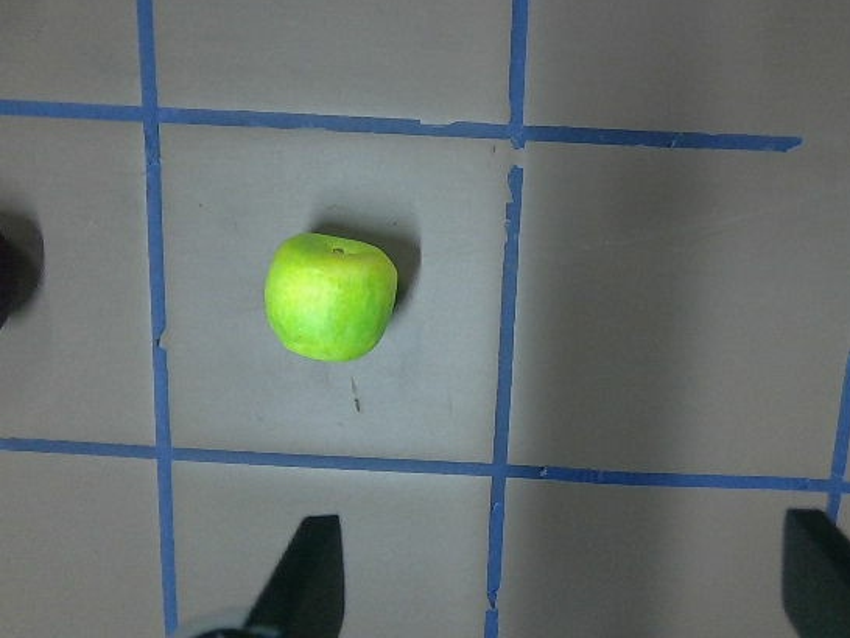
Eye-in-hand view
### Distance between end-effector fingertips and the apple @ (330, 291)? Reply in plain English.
Around 282 millimetres to the apple @ (330, 291).

